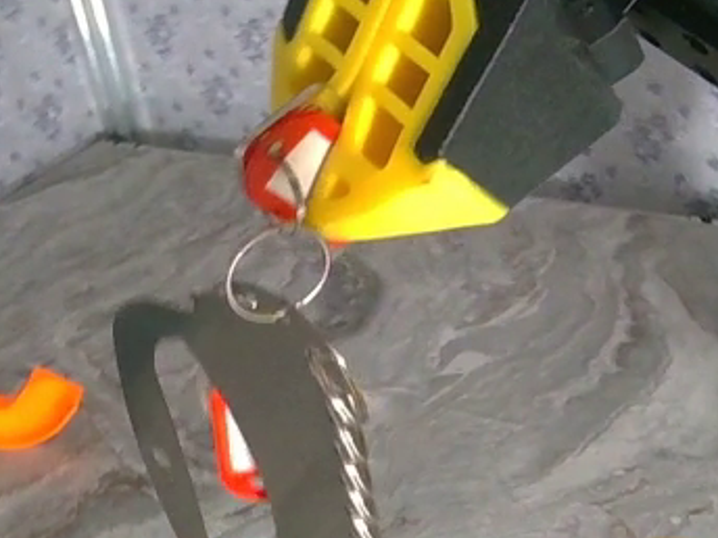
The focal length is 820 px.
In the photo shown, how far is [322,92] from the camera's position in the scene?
0.157m

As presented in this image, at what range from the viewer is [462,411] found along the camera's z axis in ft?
1.639

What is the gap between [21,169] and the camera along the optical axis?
876 millimetres

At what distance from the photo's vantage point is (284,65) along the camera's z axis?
0.551 feet

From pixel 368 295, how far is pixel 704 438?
26.1 cm

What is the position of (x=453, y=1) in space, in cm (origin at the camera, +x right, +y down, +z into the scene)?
(1.6, -4.5, 13.8)

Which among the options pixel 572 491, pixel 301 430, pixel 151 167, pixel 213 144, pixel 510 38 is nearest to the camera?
pixel 510 38

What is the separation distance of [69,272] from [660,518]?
49.6cm

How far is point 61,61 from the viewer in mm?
902

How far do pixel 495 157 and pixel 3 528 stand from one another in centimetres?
41.4

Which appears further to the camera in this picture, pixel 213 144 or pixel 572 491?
pixel 213 144

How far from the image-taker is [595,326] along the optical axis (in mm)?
555

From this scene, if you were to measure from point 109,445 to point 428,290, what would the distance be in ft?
0.807

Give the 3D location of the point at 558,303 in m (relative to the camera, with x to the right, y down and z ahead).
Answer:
(0.144, 0.025, 0.581)

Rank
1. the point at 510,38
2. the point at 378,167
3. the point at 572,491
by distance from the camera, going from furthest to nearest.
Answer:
the point at 572,491, the point at 378,167, the point at 510,38

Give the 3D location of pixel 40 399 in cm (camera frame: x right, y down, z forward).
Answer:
(-19.1, 7.9, 50.4)

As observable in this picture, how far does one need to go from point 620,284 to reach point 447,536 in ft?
0.849

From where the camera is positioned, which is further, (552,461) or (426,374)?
(426,374)

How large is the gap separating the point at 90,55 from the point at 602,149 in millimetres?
563

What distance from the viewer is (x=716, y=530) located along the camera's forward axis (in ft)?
1.330

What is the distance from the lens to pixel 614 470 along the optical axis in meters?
0.447

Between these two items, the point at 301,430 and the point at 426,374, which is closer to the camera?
the point at 301,430

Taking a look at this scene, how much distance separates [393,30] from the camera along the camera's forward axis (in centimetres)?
14.8
